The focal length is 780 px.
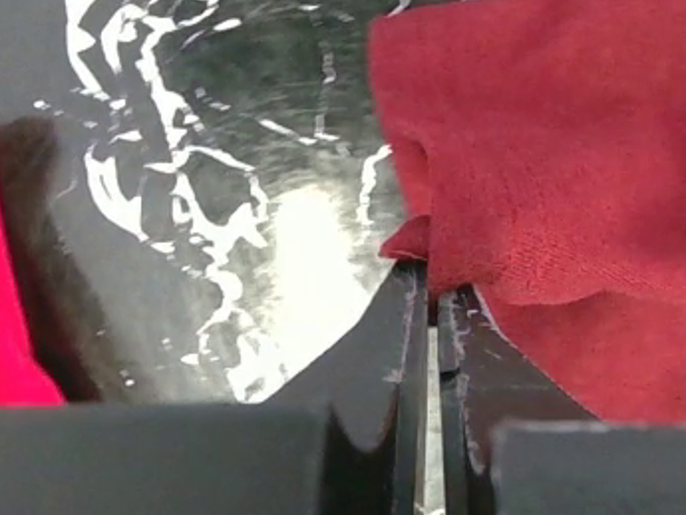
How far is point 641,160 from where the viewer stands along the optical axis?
8.63 inches

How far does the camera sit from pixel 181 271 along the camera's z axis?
26.0 centimetres

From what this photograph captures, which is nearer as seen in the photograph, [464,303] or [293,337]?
[464,303]

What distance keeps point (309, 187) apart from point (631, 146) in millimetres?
100

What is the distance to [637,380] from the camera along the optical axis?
24.5 cm

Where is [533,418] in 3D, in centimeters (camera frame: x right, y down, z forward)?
(1.9, 1.6, 7.8)

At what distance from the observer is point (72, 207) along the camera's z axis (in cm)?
25.8

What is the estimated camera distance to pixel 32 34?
0.243 metres

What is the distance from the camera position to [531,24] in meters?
0.220

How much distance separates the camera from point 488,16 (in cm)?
22.2

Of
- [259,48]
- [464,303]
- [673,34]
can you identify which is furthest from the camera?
[259,48]

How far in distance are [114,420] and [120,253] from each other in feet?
0.762

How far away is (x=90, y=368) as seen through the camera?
273 millimetres

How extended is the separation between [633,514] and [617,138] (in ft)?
0.676

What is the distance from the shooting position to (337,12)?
23.2 centimetres

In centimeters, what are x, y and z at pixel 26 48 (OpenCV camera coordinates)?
(-9.6, -6.4, 24.5)

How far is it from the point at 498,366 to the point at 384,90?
0.495 feet

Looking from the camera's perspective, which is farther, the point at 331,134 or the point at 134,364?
the point at 134,364

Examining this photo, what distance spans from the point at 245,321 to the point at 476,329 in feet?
0.534

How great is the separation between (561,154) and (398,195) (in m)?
0.054

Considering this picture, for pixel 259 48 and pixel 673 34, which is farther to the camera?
pixel 259 48

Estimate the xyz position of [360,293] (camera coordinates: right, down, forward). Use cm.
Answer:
(0.7, 1.1, 25.6)

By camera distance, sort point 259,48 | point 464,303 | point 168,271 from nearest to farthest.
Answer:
point 464,303 → point 259,48 → point 168,271
